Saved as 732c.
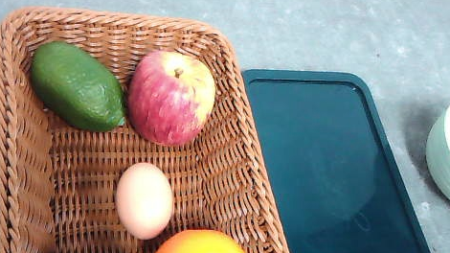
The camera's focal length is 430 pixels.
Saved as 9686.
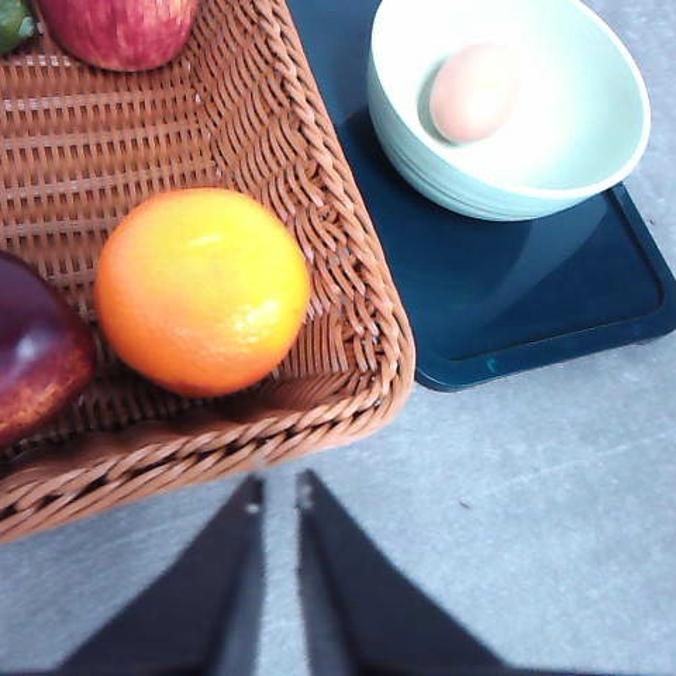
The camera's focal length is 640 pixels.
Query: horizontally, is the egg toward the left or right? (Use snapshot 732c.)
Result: Left.
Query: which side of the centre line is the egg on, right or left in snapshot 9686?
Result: Right.
